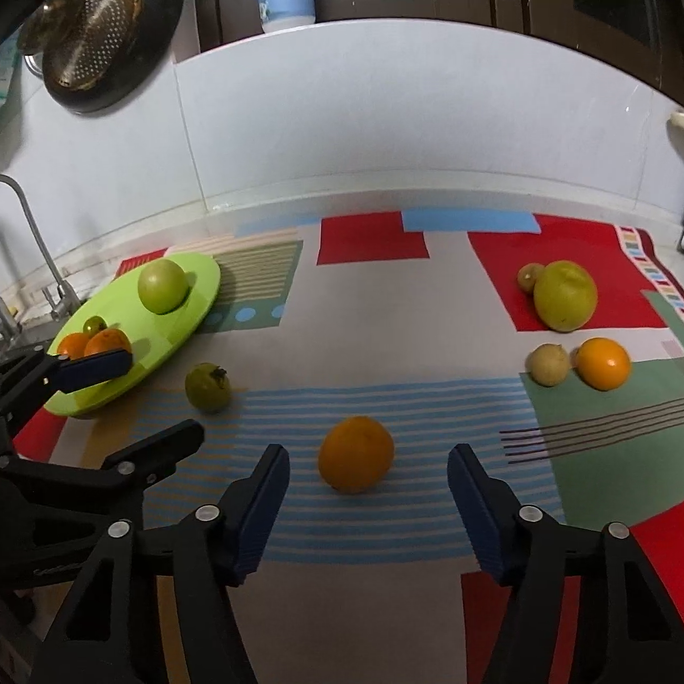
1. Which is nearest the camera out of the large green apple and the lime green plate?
The large green apple
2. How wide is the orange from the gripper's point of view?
3.2 cm
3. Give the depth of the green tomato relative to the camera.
17.0 cm
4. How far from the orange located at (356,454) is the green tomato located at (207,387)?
9.8 cm
